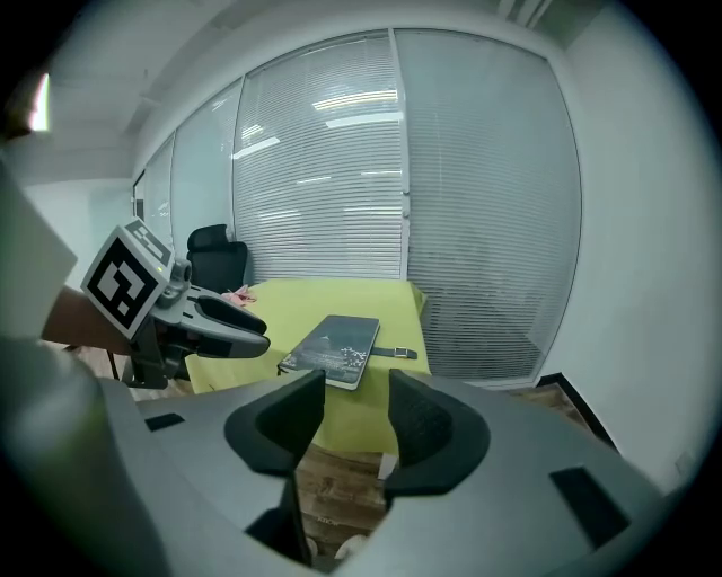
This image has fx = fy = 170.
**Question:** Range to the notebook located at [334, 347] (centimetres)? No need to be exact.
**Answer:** around 31 centimetres

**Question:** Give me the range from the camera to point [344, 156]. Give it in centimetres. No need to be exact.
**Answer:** around 71 centimetres

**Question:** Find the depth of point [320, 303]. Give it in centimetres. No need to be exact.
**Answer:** around 56 centimetres

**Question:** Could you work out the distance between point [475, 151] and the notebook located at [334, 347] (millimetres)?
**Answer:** around 986 millimetres

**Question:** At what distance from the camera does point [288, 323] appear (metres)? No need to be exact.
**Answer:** around 0.42 metres

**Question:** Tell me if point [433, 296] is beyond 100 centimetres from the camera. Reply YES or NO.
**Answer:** NO

